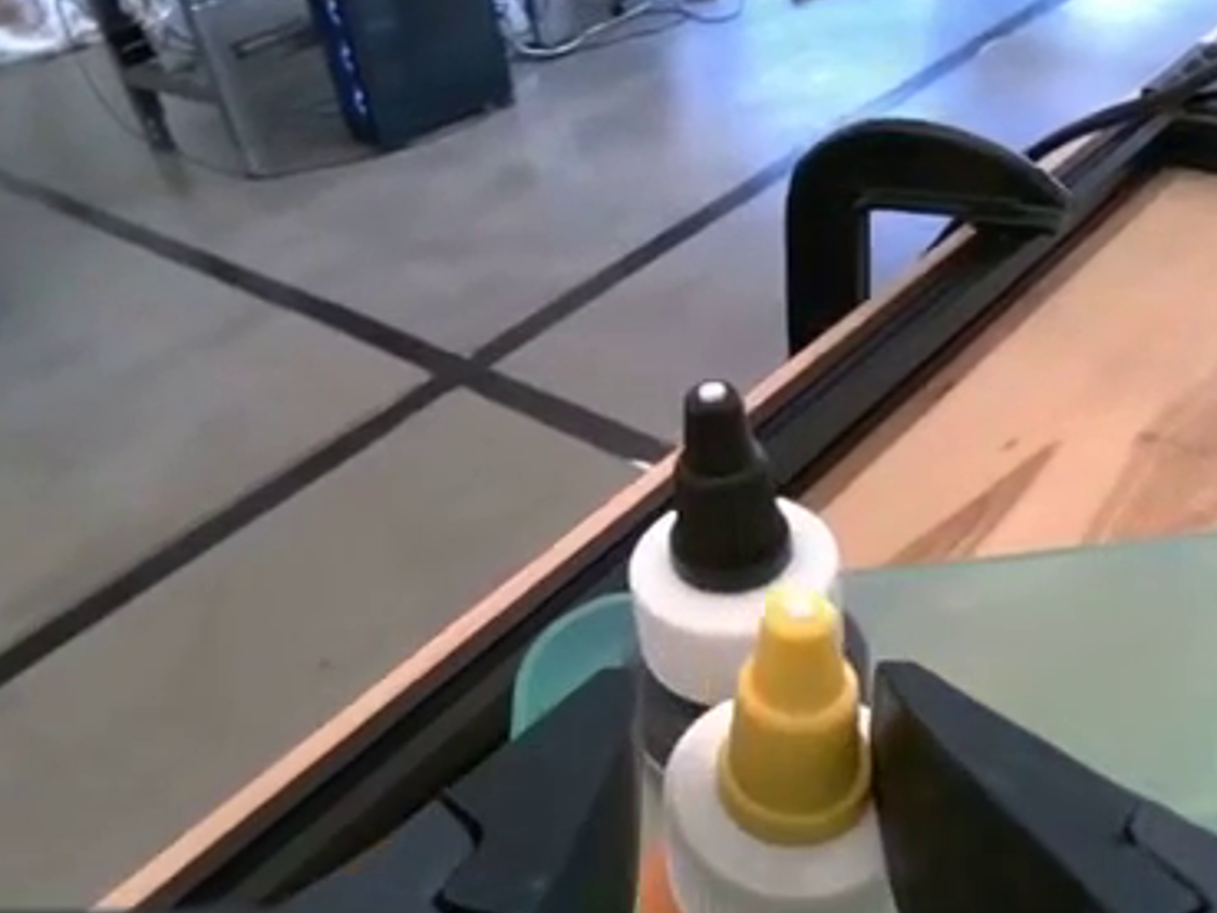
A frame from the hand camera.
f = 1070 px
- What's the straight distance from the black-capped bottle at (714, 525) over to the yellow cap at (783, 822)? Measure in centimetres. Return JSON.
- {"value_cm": 3.6}
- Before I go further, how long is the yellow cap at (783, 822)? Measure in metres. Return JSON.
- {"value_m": 0.024}
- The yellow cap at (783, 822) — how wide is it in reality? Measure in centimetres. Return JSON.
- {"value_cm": 1.2}
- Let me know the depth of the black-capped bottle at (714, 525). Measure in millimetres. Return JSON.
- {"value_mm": 121}
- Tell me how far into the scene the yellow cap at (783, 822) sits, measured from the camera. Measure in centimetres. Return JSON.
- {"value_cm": 9.8}
